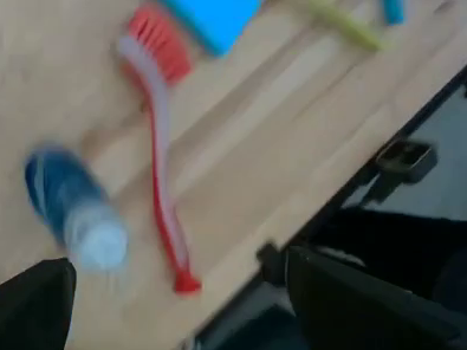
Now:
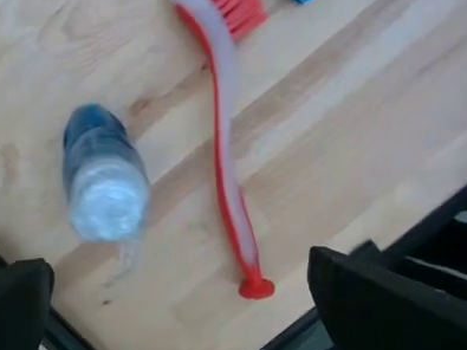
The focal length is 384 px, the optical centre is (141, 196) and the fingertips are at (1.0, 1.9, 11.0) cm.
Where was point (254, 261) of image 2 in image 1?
[185, 265]
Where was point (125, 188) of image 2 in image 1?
[112, 229]
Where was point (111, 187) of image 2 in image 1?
[104, 231]
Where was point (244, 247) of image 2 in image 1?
[177, 255]
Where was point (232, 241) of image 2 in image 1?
[167, 250]
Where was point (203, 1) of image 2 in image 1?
[145, 58]
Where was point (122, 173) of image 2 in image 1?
[108, 218]
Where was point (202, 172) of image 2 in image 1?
[141, 193]
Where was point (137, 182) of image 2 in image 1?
[118, 223]
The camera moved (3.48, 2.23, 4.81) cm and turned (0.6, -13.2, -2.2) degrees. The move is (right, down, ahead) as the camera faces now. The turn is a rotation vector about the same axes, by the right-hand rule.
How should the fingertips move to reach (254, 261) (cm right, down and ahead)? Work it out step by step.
In image 1: (185, 265)
Lens distortion: small
Corrected for the turn = (185, 265) rotated by (-0.6, 13.2, 2.2) degrees = (276, 277)
Parallax in x = 276 - 254 = 22 px
Pixels from centre = 276 - 141 = 135 px
Depth = (focal length * move right - pixels from centre * move ahead) / parallax = (384 * 3.48 - 135 * 4.81) / 22 = (1336.32 - 649.35) / 22 = 686.97 / 22 = 31.2 cm
Right of the camera = (x - centre x) * depth / focal length = (254 - 141) * 31.2 / 384 = 9.2 cm
Down from the camera = (y - centre y) * depth / focal length = (261 - 196) * 31.2 / 384 = 5.3 cm
Offset = (right, down, depth) - fingertips = (9.2, 5.3, 31.2) - (1.0, 1.9, 11.0) = (8.2, 3.4, 20.2) cm
Between the fingers? no
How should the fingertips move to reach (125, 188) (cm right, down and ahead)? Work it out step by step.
In image 1: (112, 229)
Lens distortion: small
Corrected for the turn = (112, 229) rotated by (-0.6, 13.2, 2.2) degrees = (200, 234)
Parallax in x = 200 - 125 = 75 px
Pixels from centre = 200 - 141 = 59 px
Depth = (focal length * move right - pixels from centre * move ahead) / parallax = (384 * 3.48 - 59 * 4.81) / 75 = (1336.32 - 283.79) / 75 = 1052.53 / 75 = 14.0 cm
Right of the camera = (x - centre x) * depth / focal length = (125 - 141) * 14.0 / 384 = -0.6 cm
Down from the camera = (y - centre y) * depth / focal length = (188 - 196) * 14.0 / 384 = -0.3 cm
Offset = (right, down, depth) - fingertips = (-0.6, -0.3, 14.0) - (1.0, 1.9, 11.0) = (-1.6, -2.2, 3.0) cm
Between the fingers? no
